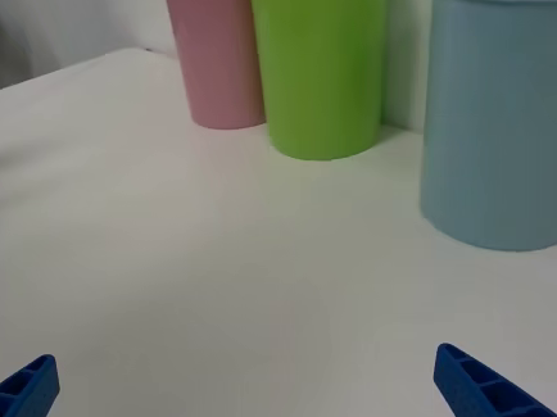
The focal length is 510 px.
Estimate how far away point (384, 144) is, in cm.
63.5
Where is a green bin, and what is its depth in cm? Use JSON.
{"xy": [320, 34], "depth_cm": 53.8}
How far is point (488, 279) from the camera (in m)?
0.427
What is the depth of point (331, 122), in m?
0.598
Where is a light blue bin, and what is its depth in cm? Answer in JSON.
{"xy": [492, 105], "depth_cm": 39.3}
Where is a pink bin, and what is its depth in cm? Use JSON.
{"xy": [209, 5], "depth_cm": 62.3}
